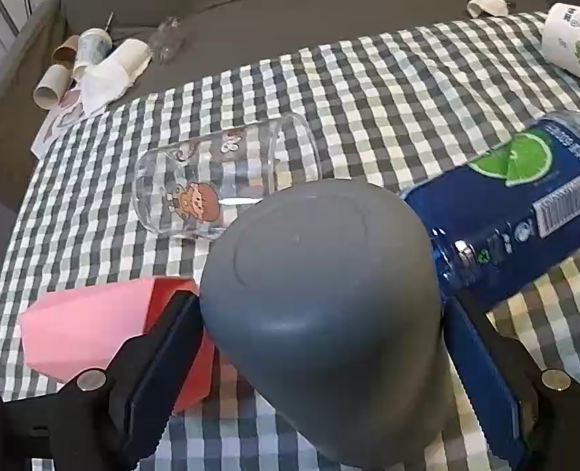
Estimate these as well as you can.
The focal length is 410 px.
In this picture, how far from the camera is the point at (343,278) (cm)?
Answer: 9.5 cm.
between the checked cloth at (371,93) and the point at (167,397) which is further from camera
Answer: The checked cloth at (371,93).
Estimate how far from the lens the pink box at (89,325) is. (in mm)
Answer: 172 mm.
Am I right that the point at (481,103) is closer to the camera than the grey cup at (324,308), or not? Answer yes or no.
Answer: No.
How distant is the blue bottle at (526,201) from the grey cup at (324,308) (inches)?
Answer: 4.2 in.
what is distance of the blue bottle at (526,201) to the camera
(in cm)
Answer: 14.7 cm.
